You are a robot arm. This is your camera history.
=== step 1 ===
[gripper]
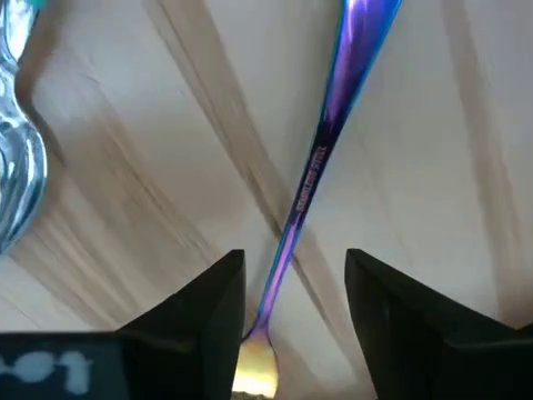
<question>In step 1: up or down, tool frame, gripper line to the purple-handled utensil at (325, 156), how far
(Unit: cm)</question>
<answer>Up: 2.9 cm.</answer>
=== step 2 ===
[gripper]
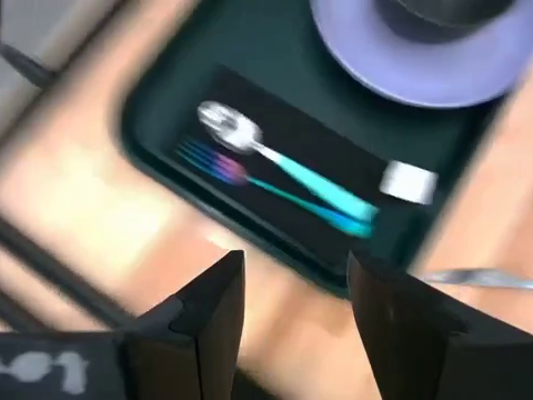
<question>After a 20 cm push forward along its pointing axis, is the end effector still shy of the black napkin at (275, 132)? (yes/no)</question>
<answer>Yes.</answer>
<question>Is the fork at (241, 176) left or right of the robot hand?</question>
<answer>Left.</answer>
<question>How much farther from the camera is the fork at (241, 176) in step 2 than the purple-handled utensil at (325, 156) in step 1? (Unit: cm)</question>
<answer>26.4 cm.</answer>
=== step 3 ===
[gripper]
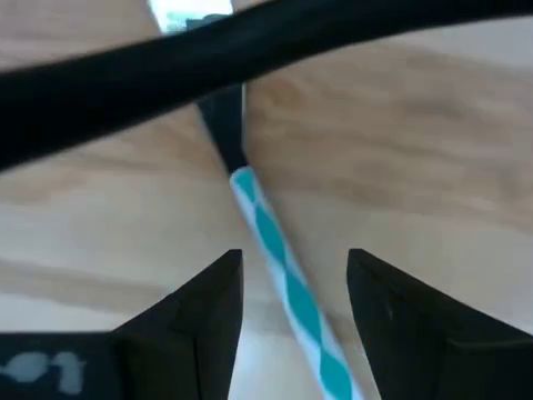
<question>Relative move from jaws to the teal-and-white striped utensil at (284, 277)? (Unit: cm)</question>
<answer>Left: 0.4 cm, down: 1.1 cm and forward: 1.1 cm.</answer>
